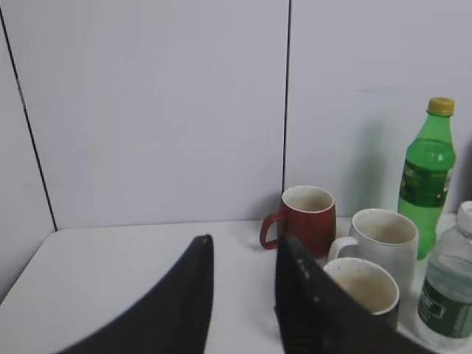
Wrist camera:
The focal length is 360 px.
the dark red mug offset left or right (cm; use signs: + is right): +9.7
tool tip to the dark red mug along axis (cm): 36.2
